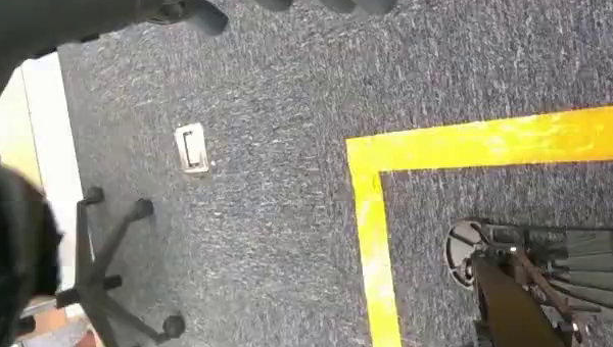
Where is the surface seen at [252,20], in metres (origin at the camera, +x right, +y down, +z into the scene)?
(-0.094, -0.267, 0.760)

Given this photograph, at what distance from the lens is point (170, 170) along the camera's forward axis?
38.81 inches

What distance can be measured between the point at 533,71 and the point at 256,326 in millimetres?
667

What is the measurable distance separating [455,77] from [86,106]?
3.350 feet

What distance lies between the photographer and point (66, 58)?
1230mm

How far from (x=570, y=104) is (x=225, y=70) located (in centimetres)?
57.1

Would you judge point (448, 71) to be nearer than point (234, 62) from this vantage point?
Yes

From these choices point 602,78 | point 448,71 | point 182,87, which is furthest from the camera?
point 182,87

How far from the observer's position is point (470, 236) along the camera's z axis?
561mm

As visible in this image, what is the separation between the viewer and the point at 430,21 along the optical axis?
1.848 ft

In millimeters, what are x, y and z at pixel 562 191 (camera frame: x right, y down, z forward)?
(287, 20, 497)

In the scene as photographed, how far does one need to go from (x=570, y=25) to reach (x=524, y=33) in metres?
0.04

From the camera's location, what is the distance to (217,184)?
0.89 meters

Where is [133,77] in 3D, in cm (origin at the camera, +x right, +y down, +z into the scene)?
(-41.3, -23.0, 102.5)

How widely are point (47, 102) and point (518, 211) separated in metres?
1.30

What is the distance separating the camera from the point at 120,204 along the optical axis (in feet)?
3.77

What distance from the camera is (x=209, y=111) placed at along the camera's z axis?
87.0cm

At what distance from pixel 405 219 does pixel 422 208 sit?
33 millimetres

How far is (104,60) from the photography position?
1099 millimetres

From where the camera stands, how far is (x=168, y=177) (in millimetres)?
993

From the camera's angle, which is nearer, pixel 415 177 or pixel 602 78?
pixel 602 78

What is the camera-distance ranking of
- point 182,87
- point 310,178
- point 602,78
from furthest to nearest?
1. point 182,87
2. point 310,178
3. point 602,78
